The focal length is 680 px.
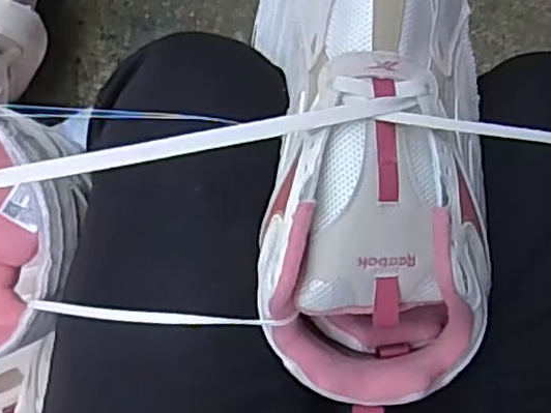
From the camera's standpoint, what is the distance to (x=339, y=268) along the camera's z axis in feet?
1.030

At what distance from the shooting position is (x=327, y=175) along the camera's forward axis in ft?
1.037

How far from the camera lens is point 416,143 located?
0.323 metres

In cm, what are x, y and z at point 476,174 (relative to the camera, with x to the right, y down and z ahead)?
(10.8, -1.7, 35.5)

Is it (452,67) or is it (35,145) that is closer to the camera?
(452,67)

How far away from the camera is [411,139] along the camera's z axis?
322 mm

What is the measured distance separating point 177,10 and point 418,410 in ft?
2.076

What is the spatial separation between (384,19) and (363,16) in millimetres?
11

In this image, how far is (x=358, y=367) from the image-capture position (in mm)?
338

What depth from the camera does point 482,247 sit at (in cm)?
33.3

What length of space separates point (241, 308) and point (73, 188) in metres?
0.121

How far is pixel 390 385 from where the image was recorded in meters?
0.328

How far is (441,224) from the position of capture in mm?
302

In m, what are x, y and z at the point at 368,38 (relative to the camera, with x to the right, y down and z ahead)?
(0.044, -0.080, 0.318)

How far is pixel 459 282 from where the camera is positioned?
302mm

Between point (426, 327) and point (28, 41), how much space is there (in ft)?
1.801

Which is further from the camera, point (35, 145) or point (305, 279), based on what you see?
point (35, 145)

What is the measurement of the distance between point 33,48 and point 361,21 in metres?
0.523

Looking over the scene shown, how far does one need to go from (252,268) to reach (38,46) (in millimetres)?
507

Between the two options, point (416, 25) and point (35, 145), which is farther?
point (35, 145)

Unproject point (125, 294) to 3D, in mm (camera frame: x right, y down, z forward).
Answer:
(-72, 43, 352)
